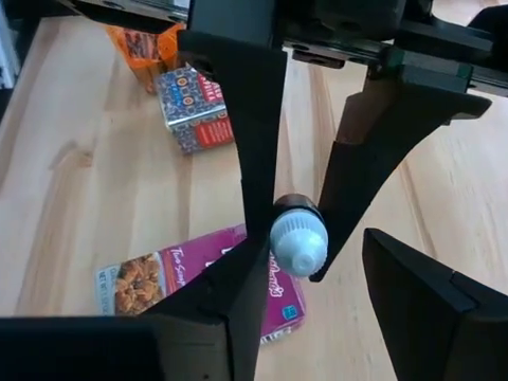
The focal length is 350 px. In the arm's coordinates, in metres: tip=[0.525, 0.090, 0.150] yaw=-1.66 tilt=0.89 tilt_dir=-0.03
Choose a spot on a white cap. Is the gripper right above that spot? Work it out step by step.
White cap: pixel (298, 236)
Spot straight below the gripper: (325, 247)
Error right in the picture ≈ -0.008 m
Error up in the picture ≈ -0.002 m
Picture right, in the arm's axes = (cos(yaw), sin(yaw)) = (cos(-1.66), sin(-1.66)) = (-0.089, -0.996)
Picture up, in the arm's axes = (-sin(yaw), cos(yaw)) = (0.996, -0.089)
Move = error right × picture right + error up × picture up = -0.008 × (-0.089, -0.996) + (-0.002) × (0.996, -0.089) = (-0.001, 0.008) m
New position = tip + move = (0.525, 0.090) + (-0.001, 0.008) = (0.524, 0.098) m
Distance to move = √((-0.001)² + 0.008²) = 0.008 m
Lined up (within 0.02 m)? 0.008 < 0.02, so yes
